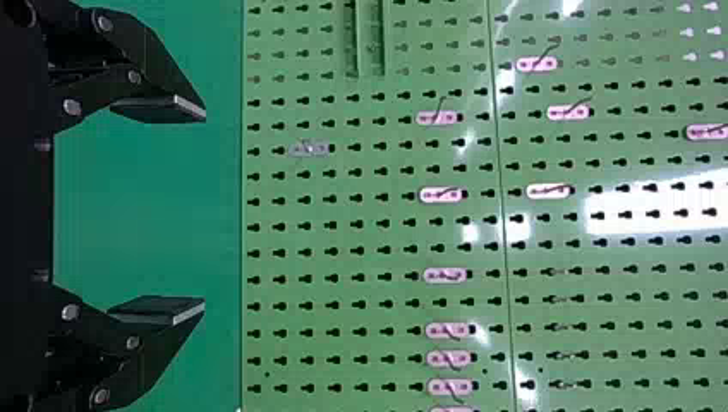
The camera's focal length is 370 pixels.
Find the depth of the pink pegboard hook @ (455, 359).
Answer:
673 mm
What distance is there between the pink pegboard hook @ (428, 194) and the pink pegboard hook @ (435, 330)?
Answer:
252 mm
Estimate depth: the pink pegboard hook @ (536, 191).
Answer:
696 mm
